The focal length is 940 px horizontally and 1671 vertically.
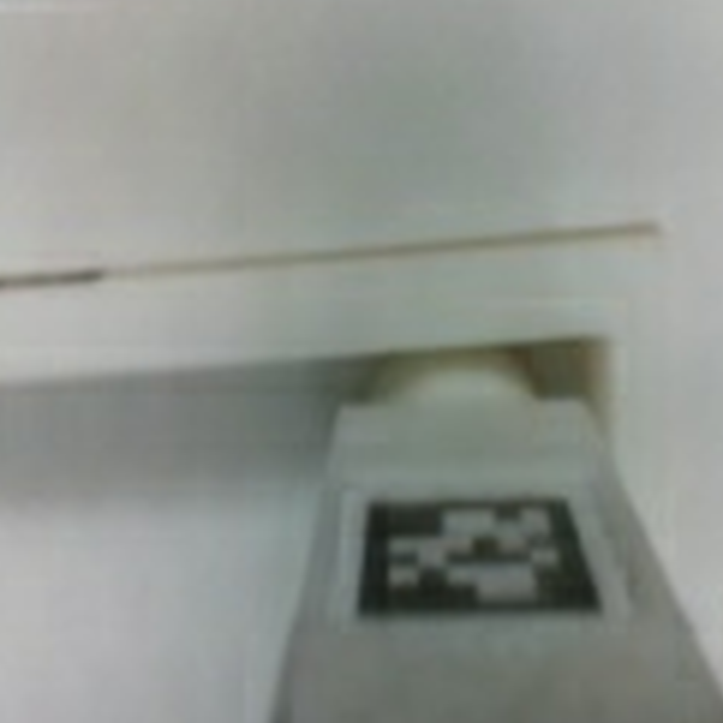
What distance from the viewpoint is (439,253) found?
116mm

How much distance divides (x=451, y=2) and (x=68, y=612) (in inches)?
3.21

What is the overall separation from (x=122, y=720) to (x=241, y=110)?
0.07 m

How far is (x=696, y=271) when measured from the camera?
0.374 ft

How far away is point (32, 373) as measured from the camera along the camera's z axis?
0.392 ft

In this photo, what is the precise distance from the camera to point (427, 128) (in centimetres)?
11.4

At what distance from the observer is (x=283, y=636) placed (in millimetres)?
149

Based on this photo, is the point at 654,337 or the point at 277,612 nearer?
the point at 654,337

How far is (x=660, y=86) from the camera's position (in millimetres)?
112

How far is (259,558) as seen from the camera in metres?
0.15

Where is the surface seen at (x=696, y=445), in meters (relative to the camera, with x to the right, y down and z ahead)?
(0.042, 0.006, 0.116)

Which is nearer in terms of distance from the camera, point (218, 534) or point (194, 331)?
point (194, 331)

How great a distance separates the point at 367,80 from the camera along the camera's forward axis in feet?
0.37

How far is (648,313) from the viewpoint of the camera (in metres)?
0.12

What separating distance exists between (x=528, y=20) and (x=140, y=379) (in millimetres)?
68

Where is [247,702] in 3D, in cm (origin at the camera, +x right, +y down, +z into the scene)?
(-1.8, 3.0, 15.1)

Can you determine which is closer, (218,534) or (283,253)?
(283,253)

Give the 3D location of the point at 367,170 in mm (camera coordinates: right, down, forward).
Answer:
(1, -13, 115)

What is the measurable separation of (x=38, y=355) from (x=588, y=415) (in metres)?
0.07
